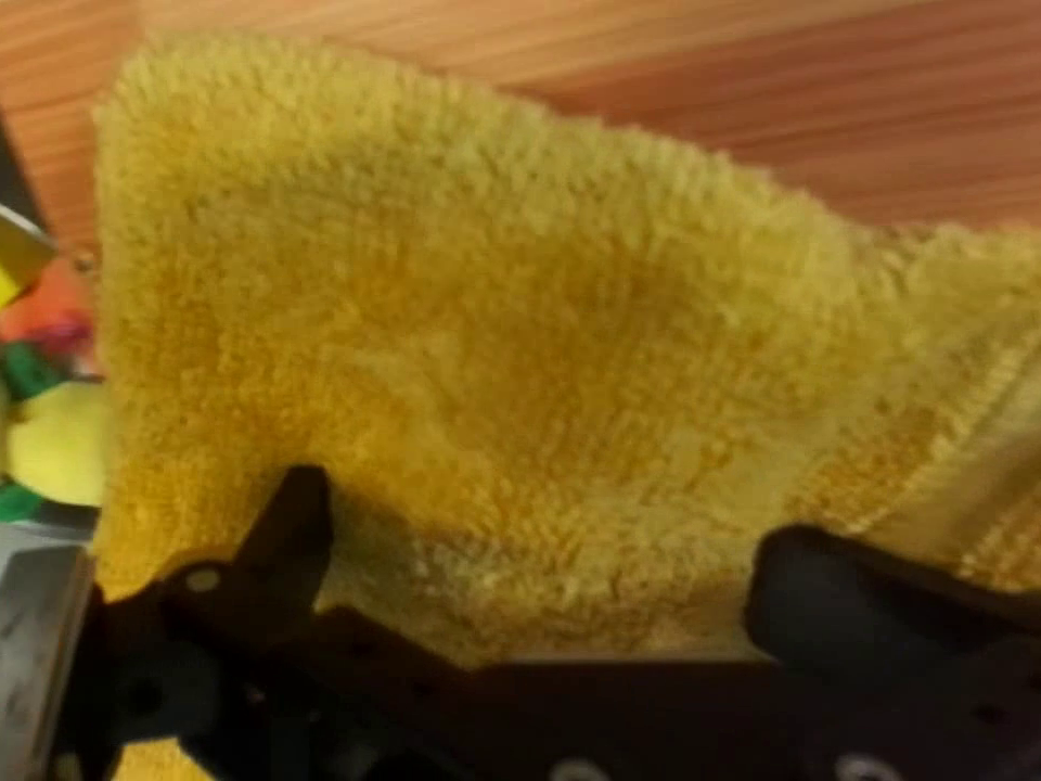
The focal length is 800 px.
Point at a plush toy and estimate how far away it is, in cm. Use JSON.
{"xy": [8, 446], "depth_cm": 22.4}
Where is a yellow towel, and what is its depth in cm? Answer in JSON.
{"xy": [465, 296], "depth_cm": 12.5}
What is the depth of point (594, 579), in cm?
13.3
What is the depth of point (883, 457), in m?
0.119
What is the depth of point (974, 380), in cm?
11.1
